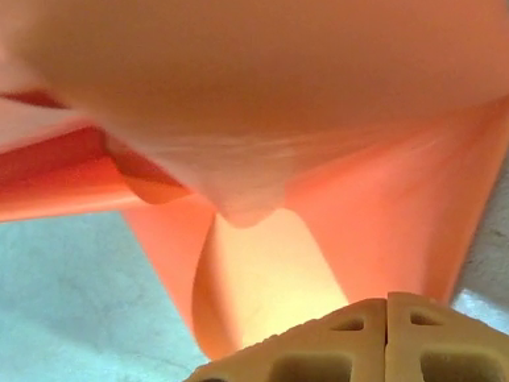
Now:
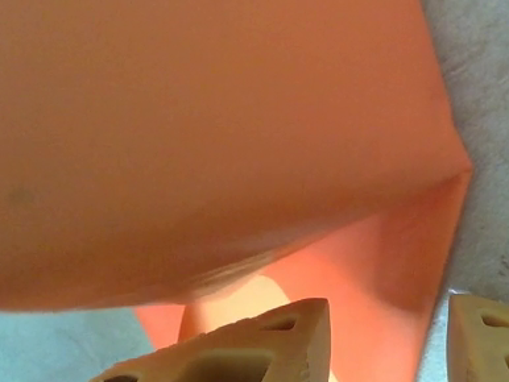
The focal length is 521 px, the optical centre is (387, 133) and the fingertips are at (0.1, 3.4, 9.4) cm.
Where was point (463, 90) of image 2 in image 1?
out of view
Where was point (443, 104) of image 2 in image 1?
[506, 20]
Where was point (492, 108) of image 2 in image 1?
out of view
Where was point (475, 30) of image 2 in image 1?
out of view
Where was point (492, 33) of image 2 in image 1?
out of view
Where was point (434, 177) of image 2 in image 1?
[492, 90]
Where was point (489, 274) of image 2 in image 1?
out of view
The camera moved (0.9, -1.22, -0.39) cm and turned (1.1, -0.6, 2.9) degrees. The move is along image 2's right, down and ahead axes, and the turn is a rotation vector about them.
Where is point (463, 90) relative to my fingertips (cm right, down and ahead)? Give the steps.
Same point in image 1: out of view, so can't triangulate
Estimated depth: about 8.9 cm
Right of the camera = (x - centre x) * depth / focal length = (463 - 387) * 8.9 / 521 = 1.3 cm
Down from the camera = (y - centre y) * depth / focal length = (90 - 133) * 8.9 / 521 = -0.7 cm
From the fingertips = (right, down, depth) - fingertips = (1.3, -0.7, 8.9) - (0.1, 3.4, 9.4) = (1.2, -4.1, -0.5) cm
If I closed now, would that point be between the fingertips? no
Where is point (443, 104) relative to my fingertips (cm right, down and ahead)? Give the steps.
Same point in image 1: (506, 20)
Lens distortion: small
With the camera's turn undone = (506, 20) rotated by (-1.1, 0.6, -2.9) degrees = (506, 24)
Parallax in y = 24 - 104 = -80 px
Pixels from centre = 24 - 133 = -109 px
Depth = (focal length * move down - pixels from centre * move ahead) / parallax = (521 * (-1.22) - (-109) * (-0.39)) / (-80) = (-635.62 - 42.51) / (-80) = -678.13 / (-80) = 8.5 cm
Right of the camera = (x - centre x) * depth / focal length = (443 - 387) * 8.5 / 521 = 0.9 cm
Down from the camera = (y - centre y) * depth / focal length = (104 - 133) * 8.5 / 521 = -0.5 cm
From the fingertips = (right, down, depth) - fingertips = (0.9, -0.5, 8.5) - (0.1, 3.4, 9.4) = (0.8, -3.9, -0.9) cm
If I closed now, would that point be between the fingertips? no
